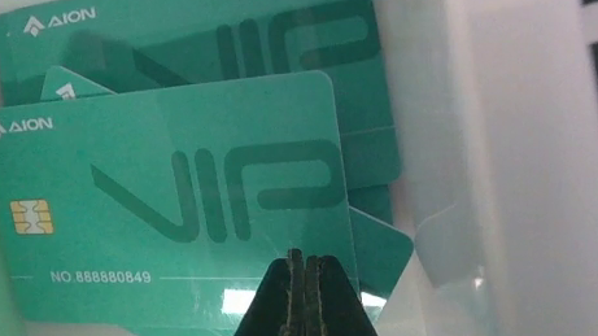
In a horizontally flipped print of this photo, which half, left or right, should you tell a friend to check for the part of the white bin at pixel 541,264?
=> left
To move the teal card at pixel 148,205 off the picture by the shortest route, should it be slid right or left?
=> left
